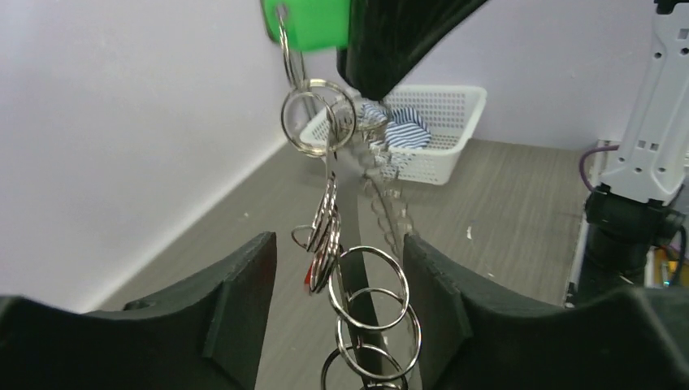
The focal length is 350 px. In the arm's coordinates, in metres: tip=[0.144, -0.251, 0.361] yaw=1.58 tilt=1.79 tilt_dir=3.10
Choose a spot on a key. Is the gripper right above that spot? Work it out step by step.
Key: at (307, 23)
Spot straight below the gripper: below the picture
Gap right in the picture: about 0.011 m
Gap up in the picture: about -0.011 m, after correcting for the viewing angle (in raw pixels, the point is above the landing spot)
Picture right, in the arm's axes = (cos(yaw), sin(yaw)) = (cos(1.58), sin(1.58)) = (-0.009, 1.000)
Picture up, in the arm's axes = (-sin(yaw), cos(yaw)) = (-1.000, -0.009)
Move = gap right * picture right + gap up * picture up = 0.011 * (-0.009, 1.000) + (-0.011) * (-1.000, -0.009) = (0.011, 0.011) m
New position = tip + move = (0.144, -0.251) + (0.011, 0.011) = (0.155, -0.240) m
Distance to move = sqrt(0.011^2 + 0.011^2) = 0.016 m
Lined up (within 0.02 m)? 0.016 < 0.02, so yes
